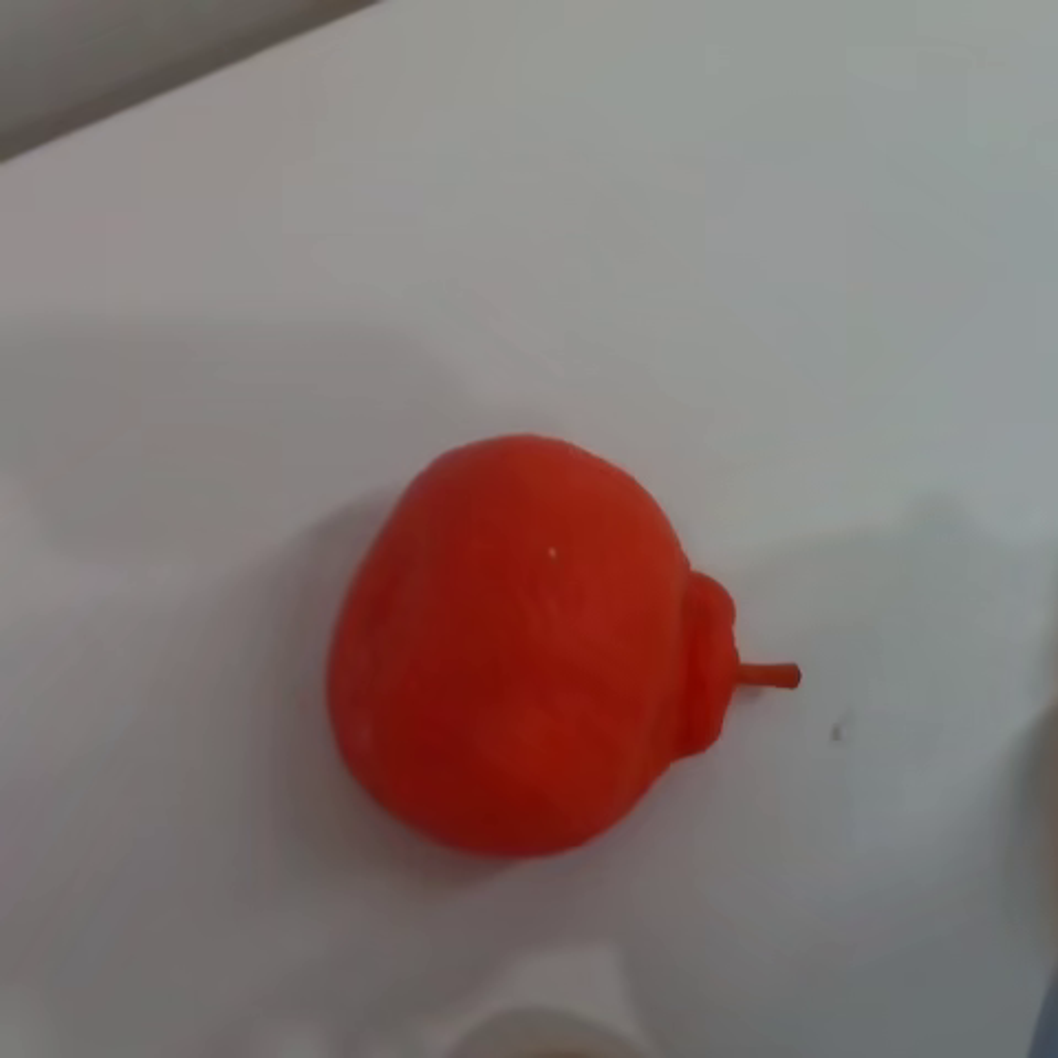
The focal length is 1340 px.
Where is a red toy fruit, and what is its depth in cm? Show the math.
Position in the image: (532, 655)
Edges: (364, 786), (670, 527)
Size in pixels = √((670 - 364)² + (786 - 527)²) = 401 px
Physical size ≈ 7.9 cm
Distance from the camera = focal length · physical size / size in pixels = 1340 · 7.9 / 401 = 26.4 cm
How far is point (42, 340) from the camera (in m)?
0.30
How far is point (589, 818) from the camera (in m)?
0.26
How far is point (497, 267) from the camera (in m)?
0.33
